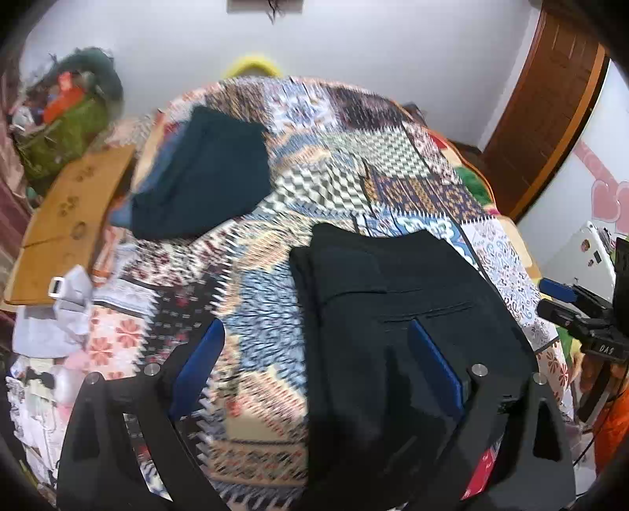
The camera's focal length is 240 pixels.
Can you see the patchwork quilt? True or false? true
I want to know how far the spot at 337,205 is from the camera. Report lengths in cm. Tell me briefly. The depth is 35.0 cm.
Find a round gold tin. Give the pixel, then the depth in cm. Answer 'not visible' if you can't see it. not visible
